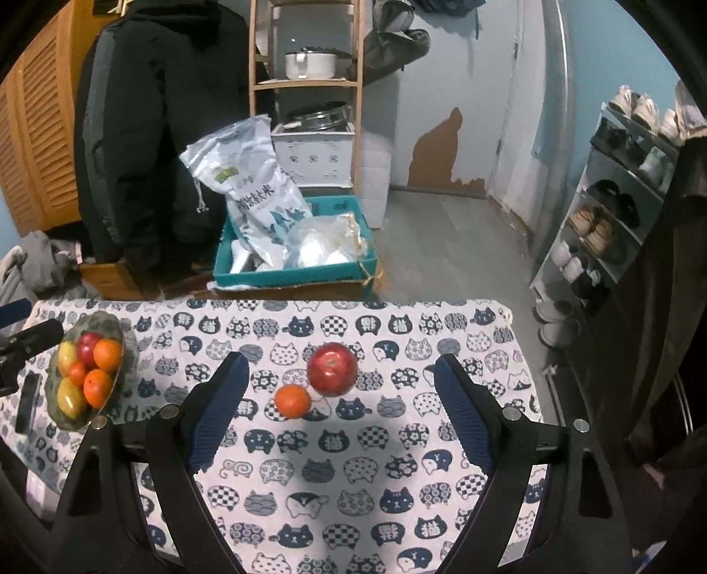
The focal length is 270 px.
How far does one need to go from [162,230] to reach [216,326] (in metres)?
0.406

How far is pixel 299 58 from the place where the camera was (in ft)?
1.705

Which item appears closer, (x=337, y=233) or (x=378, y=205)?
(x=337, y=233)

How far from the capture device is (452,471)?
10.52 inches

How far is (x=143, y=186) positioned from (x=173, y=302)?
0.301 metres

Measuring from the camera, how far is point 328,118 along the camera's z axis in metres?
0.710

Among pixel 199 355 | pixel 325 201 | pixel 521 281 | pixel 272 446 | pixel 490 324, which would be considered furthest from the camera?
pixel 521 281

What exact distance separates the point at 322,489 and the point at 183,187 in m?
0.687

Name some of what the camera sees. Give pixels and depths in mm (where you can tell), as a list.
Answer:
- small orange [293, 401]: 311 mm
- cat-print tablecloth [354, 477]: 272 mm
- shoe rack [610, 212]
- bowl [77, 423]
- loose red apple [332, 369]: 326 mm

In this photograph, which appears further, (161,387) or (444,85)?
(444,85)

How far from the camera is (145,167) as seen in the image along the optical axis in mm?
449

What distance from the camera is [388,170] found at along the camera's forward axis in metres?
1.061

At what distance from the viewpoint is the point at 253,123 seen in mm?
515

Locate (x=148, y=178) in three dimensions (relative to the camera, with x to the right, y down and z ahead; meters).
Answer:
(-0.442, -0.247, 0.475)

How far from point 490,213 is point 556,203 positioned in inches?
21.03

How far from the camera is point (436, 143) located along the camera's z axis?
138.7 cm

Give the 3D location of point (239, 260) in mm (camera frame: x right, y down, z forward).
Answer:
(-237, -58, 604)

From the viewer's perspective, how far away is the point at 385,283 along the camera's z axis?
1038 mm
